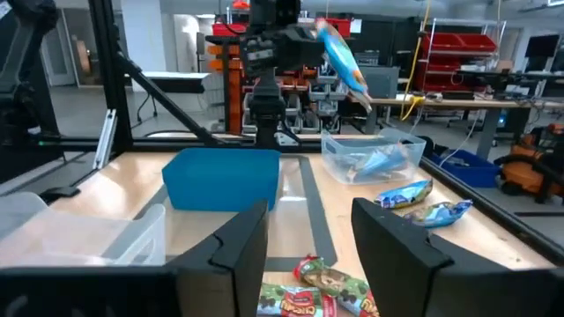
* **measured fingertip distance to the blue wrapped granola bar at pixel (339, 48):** 33.0 centimeters
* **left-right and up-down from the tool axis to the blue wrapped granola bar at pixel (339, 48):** right: 6.4 centimeters / up: 6.1 centimeters
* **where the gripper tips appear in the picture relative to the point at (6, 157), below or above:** below
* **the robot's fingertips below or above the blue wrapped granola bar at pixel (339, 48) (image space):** below
